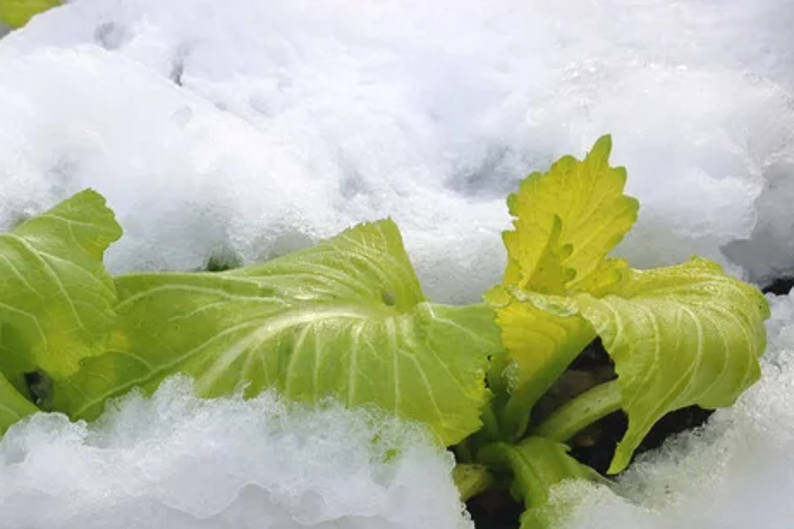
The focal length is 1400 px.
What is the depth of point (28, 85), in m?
0.65
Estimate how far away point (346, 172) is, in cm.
65.6
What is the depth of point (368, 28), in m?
0.75
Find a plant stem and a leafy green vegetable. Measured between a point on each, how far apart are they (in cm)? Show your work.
Plant stem: at (581, 413), depth ≈ 57.1 cm
Leafy green vegetable: at (303, 334), depth ≈ 52.5 cm
Gap across the image ≈ 11.9 cm
Depth gap = 57.1 - 52.5 = 4.6 cm
Total distance = √(gap across the image² + depth gap²) = √(11.9² + 4.6²) = 12.8 cm
